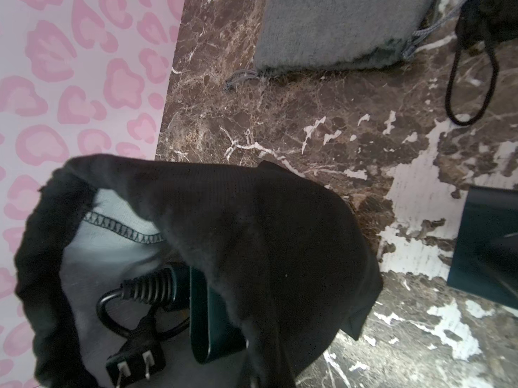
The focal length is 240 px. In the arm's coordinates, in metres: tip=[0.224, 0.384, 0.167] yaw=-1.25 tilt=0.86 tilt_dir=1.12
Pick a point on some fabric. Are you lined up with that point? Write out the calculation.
Fabric: at (317, 34)
Spot straight below the gripper: (372, 290)
Gap right in the image ≈ -0.045 m
Gap up in the image ≈ 0.245 m
Image right, in the arm's axes = (cos(yaw), sin(yaw)) = (cos(-1.25), sin(-1.25)) = (0.315, -0.949)
Image up, in the arm's axes = (-sin(yaw), cos(yaw)) = (0.949, 0.315)
Move = gap right * image right + gap up * image up = -0.045 * (0.315, -0.949) + 0.245 * (0.949, 0.315) = (0.218, 0.120) m
Target = tip + move = (0.224, 0.384) + (0.218, 0.120) = (0.442, 0.504) m
Length of the move = sqrt(0.218^2 + 0.120^2) = 0.249 m
Lined up (within 0.02 m)? 0.249 >= 0.02, so no
